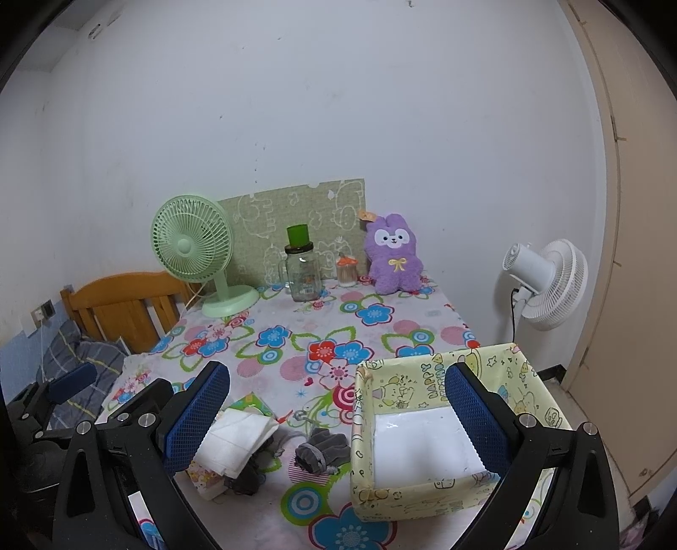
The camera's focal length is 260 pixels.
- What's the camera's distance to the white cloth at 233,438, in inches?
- Its depth is about 8.6 inches.
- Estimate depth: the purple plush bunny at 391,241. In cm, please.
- Estimated at 63.2 centimeters.
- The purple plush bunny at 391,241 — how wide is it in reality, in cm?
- Close to 12.1 centimeters.
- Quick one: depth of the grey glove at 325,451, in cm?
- It's roughly 23.9 centimeters from the lens.
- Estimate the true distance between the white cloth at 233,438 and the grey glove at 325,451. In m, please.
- 0.097 meters or so.
